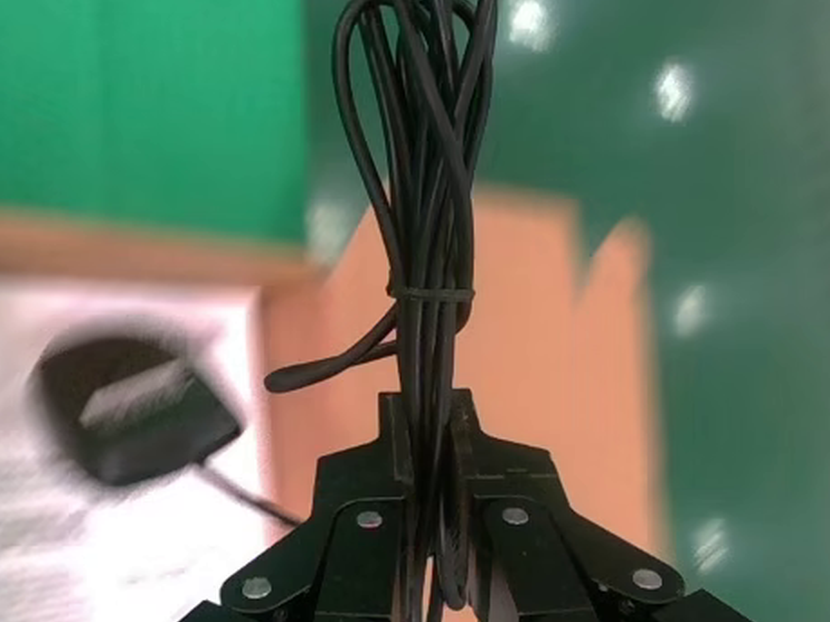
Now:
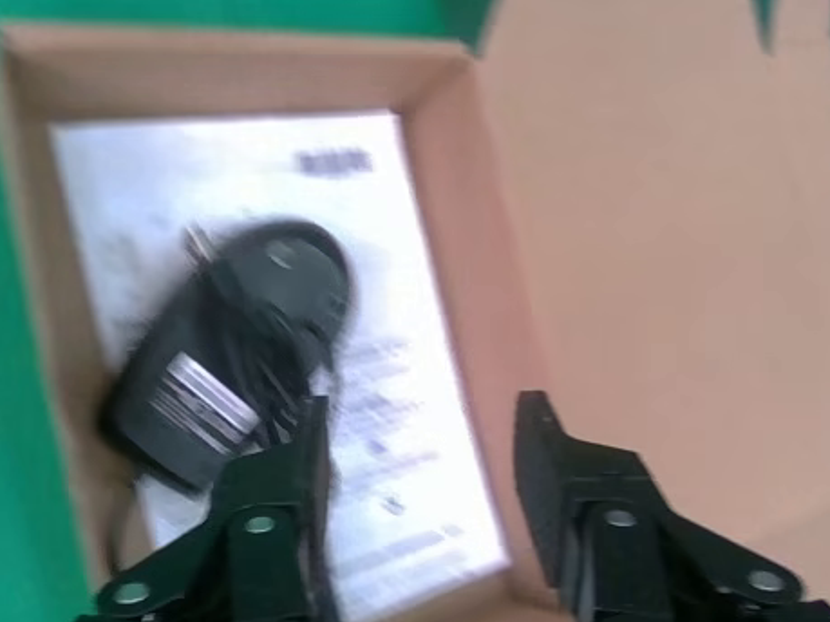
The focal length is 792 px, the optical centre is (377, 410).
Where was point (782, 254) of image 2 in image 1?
hidden
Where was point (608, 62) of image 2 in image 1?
hidden
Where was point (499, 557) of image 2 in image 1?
out of view
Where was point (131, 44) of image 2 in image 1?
[4, 229]
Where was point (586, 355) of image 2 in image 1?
hidden
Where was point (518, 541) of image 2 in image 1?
out of view
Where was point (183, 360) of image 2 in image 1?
moved
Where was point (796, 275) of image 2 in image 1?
hidden
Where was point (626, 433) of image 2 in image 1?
out of view
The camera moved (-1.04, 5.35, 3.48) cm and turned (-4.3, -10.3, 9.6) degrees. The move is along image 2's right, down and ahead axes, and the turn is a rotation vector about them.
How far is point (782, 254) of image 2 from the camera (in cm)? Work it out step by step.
In image 1: hidden, so can't triangulate
Estimated depth: about 39.6 cm
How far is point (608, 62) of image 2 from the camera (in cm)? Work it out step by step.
In image 1: hidden, so can't triangulate
Estimated depth: about 35.8 cm
